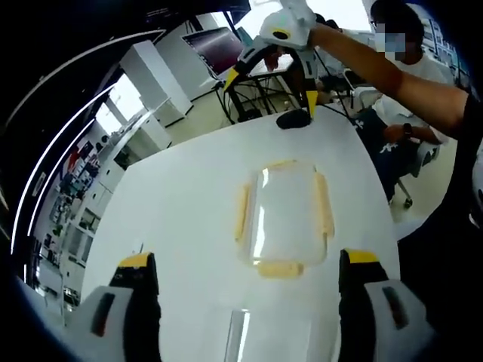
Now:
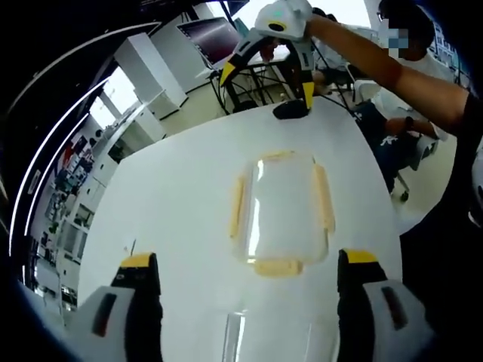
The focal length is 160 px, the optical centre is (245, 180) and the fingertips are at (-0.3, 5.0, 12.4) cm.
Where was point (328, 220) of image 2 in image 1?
[328, 226]
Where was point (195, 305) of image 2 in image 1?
[200, 305]
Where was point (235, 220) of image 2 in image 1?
[240, 225]
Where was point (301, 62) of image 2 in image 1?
[305, 70]
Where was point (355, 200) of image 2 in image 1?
[354, 206]
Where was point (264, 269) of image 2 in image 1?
[267, 271]
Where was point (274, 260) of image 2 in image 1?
[276, 262]
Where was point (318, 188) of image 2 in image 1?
[319, 195]
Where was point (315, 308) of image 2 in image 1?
[315, 309]
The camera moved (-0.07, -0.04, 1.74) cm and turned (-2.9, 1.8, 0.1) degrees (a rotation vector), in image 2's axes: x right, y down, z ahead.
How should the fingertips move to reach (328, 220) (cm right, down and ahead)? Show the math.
In image 1: (328, 226)
Lens distortion: too large to triangulate
Depth by eye ~ 20.3 cm
Right of the camera ~ 12.0 cm
Down from the camera ~ 5.8 cm
From the fingertips = (right, down, depth) - fingertips = (12.0, 5.8, 20.3) - (-0.3, 5.0, 12.4) = (12.3, 0.8, 7.9) cm
Between the fingers? no
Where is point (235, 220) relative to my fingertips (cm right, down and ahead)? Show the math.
In image 1: (240, 225)
Lens distortion: small
Corrected for the turn = (240, 225) rotated by (2.9, -1.8, -0.1) degrees = (235, 216)
Parallax in y = 216 - 220 = -4 px, too small to triangulate
Depth by eye ~ 25.8 cm
Right of the camera ~ -1.6 cm
Down from the camera ~ 6.7 cm
From the fingertips = (right, down, depth) - fingertips = (-1.6, 6.7, 25.8) - (-0.3, 5.0, 12.4) = (-1.3, 1.7, 13.4) cm
Between the fingers? no
